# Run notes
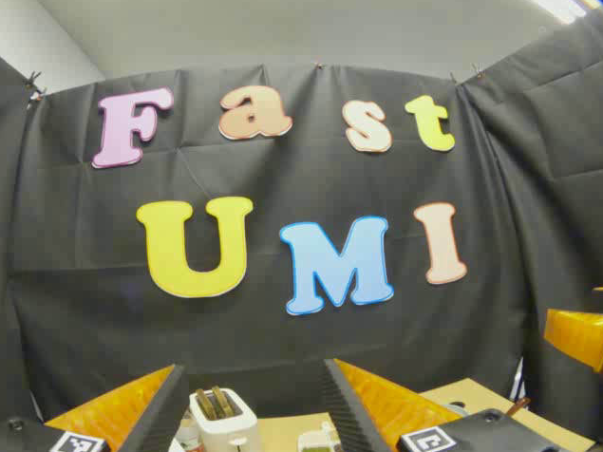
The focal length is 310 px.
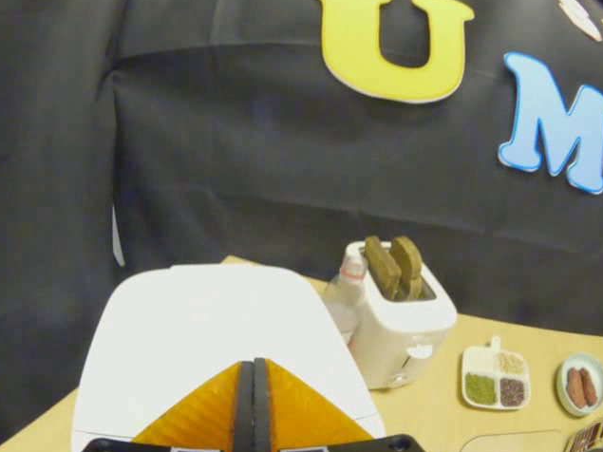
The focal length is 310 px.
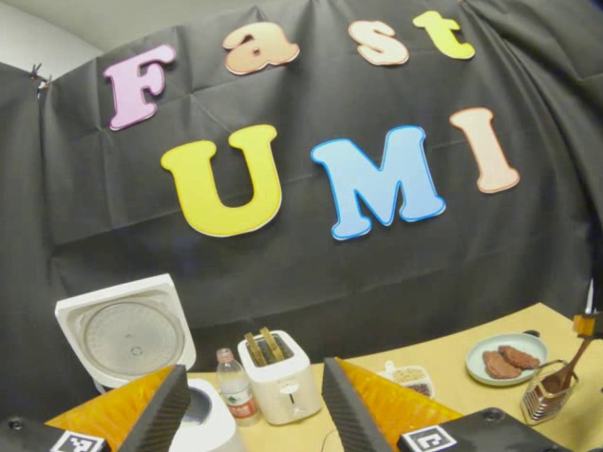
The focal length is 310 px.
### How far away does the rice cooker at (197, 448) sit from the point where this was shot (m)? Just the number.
0.288

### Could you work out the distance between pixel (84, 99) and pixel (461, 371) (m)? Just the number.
1.534

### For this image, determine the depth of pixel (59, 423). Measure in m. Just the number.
0.059

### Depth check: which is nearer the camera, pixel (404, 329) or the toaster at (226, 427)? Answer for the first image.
toaster at (226, 427)

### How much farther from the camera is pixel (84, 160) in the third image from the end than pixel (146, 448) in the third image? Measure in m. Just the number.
0.750

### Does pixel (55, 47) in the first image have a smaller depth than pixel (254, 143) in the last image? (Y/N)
N.

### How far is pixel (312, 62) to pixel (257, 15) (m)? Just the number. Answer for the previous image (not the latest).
0.184

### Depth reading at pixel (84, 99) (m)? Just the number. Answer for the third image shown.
0.825

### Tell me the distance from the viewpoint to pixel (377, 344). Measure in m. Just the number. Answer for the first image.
0.916

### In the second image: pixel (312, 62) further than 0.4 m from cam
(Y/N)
Y.

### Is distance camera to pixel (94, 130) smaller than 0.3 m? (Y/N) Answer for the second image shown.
N.

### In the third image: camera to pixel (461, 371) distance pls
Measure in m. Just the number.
0.579

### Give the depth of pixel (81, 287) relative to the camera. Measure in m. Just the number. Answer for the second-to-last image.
0.663

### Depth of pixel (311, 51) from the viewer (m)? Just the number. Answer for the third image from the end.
2.273

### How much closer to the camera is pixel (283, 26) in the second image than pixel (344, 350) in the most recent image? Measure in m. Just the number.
0.362

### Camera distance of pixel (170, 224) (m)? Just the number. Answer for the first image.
0.834

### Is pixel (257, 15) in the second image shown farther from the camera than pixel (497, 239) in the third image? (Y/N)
N.

